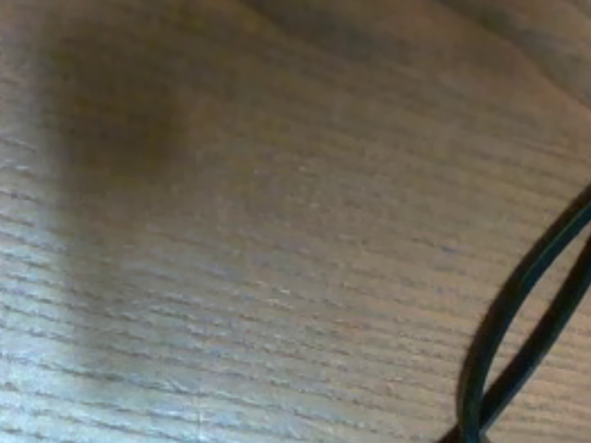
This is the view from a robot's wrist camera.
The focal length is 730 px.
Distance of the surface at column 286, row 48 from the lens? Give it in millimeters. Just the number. 154
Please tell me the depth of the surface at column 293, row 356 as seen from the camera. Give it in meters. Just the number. 0.162
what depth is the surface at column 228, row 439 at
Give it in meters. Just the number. 0.161
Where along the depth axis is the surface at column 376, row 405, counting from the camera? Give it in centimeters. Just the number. 16.6
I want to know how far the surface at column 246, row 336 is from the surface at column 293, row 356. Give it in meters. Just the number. 0.011
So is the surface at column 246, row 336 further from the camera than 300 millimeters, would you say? no
